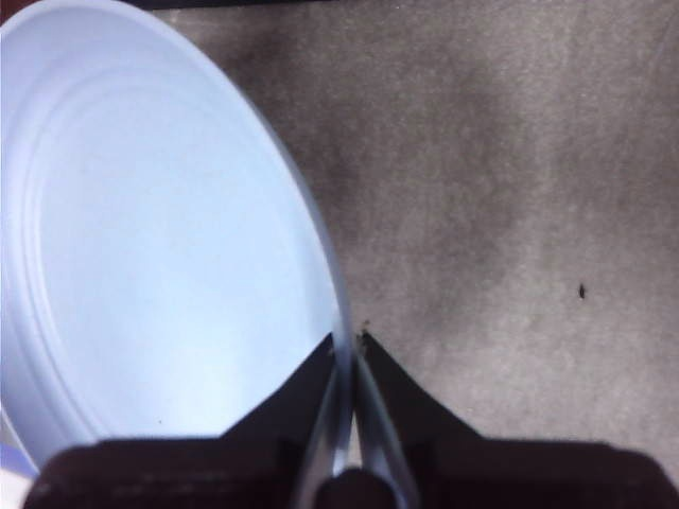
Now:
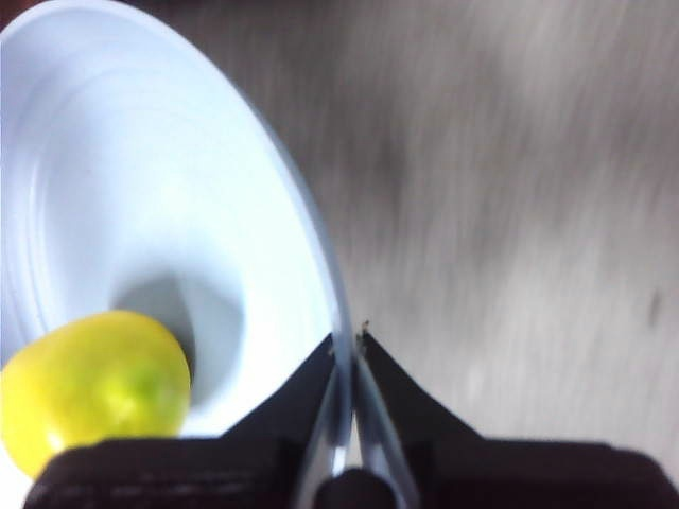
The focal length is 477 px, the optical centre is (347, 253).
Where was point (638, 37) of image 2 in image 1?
[576, 87]
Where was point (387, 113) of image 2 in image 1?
[372, 128]
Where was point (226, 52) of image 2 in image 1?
[229, 61]
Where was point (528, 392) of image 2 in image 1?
[473, 376]
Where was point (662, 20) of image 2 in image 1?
[595, 76]
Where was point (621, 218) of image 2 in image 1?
[556, 228]
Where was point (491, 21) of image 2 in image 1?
[465, 63]
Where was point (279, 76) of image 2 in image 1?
[277, 87]
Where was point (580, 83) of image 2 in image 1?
[531, 118]
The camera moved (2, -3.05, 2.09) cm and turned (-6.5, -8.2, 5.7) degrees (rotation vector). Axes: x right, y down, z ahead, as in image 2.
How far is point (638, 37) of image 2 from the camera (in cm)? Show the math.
In image 1: (576, 87)
Lens distortion: small
Without the rotation = (576, 87) rotated by (6.5, 8.2, -5.7) degrees = (659, -23)
Parallax in y = -23 - 37 = -60 px
Pixels from centre = -23 - 253 = -276 px
Depth = (focal length × move down - pixels from centre × move ahead) / parallax = (477 × (-3.05) - (-276) × 2.09) / (-60) = (-1454.85 - (-576.84)) / (-60) = -878.01 / (-60) = 14.6 cm
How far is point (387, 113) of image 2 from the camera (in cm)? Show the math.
In image 1: (372, 128)
Lens distortion: small
Without the rotation = (372, 128) rotated by (6.5, 8.2, -5.7) degrees = (428, 60)
Parallax in y = 60 - 113 = -53 px
Pixels from centre = 60 - 253 = -193 px
Depth = (focal length × move down - pixels from centre × move ahead) / parallax = (477 × (-3.05) - (-193) × 2.09) / (-53) = (-1454.85 - (-403.37)) / (-53) = -1051.48 / (-53) = 19.8 cm
